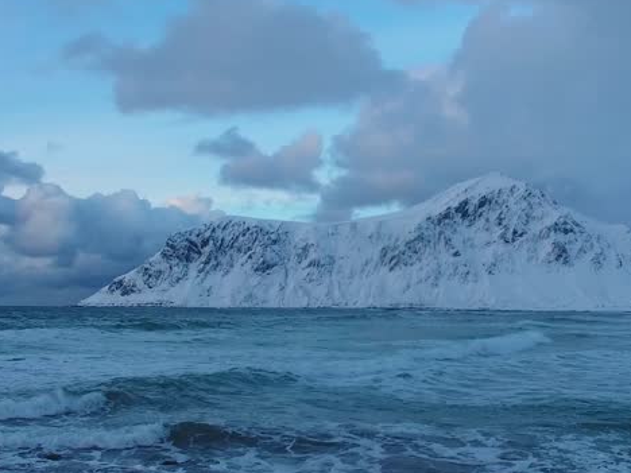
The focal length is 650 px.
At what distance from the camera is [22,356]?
33387 mm

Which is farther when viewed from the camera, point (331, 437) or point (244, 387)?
point (244, 387)

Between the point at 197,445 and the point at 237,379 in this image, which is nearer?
the point at 197,445

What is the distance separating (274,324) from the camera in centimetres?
7963

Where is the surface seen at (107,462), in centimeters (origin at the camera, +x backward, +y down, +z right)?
(-1340, 464, -420)

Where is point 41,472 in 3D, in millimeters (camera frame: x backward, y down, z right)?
(-12637, 4518, -5186)

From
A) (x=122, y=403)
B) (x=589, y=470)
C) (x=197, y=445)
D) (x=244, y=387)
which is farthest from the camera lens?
(x=244, y=387)

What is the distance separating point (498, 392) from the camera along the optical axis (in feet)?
74.0

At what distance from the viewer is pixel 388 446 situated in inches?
568

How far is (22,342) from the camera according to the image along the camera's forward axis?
4186cm

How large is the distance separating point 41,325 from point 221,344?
27407 mm

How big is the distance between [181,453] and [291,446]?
2.42 metres

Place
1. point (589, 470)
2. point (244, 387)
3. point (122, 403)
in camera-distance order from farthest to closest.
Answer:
point (244, 387), point (122, 403), point (589, 470)

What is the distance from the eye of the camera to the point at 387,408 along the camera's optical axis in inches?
767

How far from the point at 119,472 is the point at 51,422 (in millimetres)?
5704

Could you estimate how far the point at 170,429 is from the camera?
1592 centimetres

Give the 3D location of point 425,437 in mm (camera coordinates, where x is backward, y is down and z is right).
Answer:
(-15351, 4909, 2690)

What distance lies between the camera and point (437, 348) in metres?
41.2

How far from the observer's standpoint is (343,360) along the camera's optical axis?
33.7m

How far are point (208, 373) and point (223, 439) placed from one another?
10868mm

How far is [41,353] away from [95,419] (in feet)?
63.2

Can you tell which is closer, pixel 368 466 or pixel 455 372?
pixel 368 466

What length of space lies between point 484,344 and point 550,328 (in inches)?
1386
